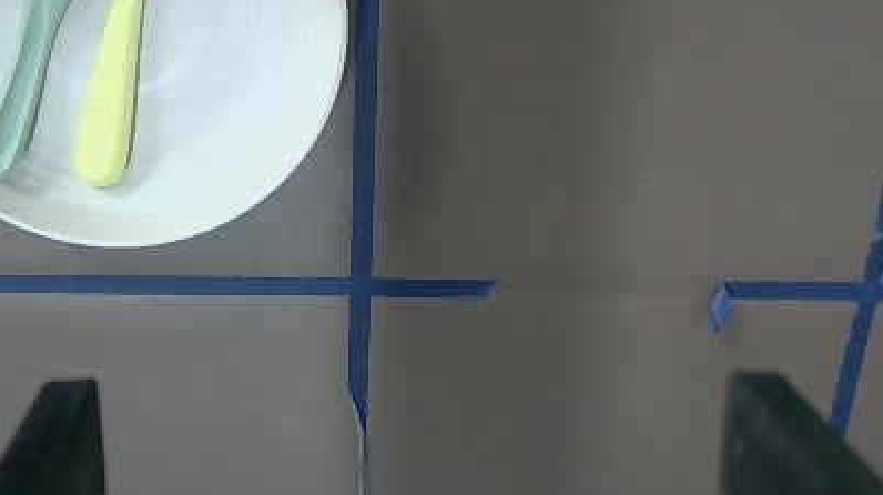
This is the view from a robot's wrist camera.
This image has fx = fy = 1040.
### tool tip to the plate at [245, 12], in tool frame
You'd move 5.6 cm left, 3.7 cm up and 28.7 cm forward.

